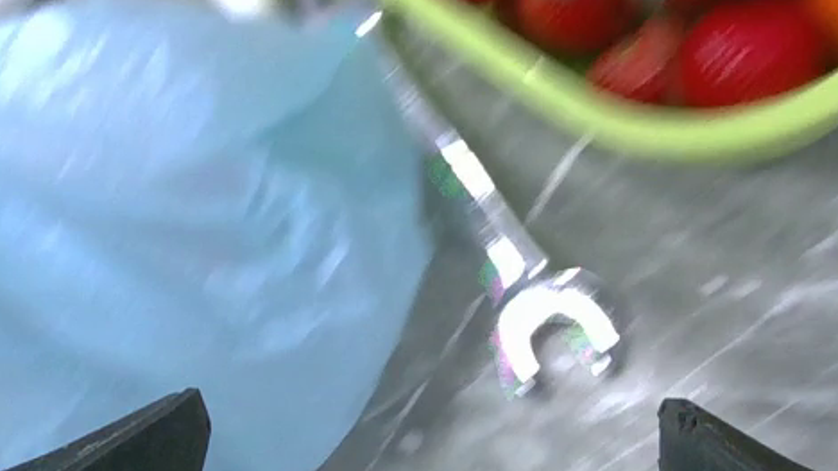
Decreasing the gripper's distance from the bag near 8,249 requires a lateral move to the left.
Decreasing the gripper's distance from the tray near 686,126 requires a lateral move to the right.
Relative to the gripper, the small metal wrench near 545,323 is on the right.
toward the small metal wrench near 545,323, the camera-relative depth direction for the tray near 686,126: farther
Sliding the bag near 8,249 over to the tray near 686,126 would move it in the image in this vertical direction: up.
